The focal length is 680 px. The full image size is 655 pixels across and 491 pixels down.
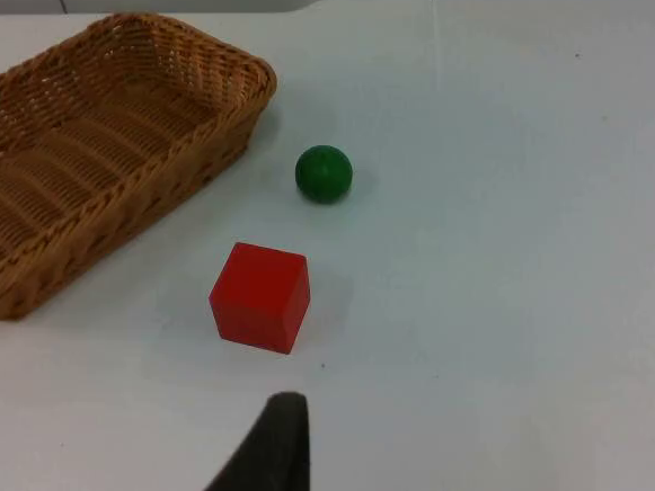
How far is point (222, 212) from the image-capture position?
21.30 inches

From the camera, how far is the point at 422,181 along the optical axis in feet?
1.824

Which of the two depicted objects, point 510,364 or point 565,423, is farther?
point 510,364

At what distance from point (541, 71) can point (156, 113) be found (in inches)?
13.94

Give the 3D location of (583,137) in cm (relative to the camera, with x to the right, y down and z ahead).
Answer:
(21.7, -9.1, 58.4)

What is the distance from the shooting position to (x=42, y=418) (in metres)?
0.431

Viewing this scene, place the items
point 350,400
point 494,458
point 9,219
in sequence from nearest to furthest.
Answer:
point 494,458 → point 350,400 → point 9,219

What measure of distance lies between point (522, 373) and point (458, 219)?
0.138m

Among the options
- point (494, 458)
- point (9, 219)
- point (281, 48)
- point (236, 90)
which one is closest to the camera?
point (494, 458)

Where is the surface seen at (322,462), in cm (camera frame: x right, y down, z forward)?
(-0.3, 12.9, 40.6)

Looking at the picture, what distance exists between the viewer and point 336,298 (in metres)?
0.483

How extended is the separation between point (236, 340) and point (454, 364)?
145mm

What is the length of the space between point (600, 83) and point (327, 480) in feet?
1.456

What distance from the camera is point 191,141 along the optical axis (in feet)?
1.642

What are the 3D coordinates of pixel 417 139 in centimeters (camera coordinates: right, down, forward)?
(7.7, -9.2, 59.1)

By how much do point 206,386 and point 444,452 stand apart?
15.4cm

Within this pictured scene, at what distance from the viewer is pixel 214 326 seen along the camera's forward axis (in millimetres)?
472

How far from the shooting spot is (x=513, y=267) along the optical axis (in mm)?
496

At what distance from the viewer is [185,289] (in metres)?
0.492

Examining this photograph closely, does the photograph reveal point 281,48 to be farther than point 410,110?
Yes

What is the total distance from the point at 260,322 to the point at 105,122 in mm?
263

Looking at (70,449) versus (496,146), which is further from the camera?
(496,146)

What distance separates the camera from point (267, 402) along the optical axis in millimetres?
428
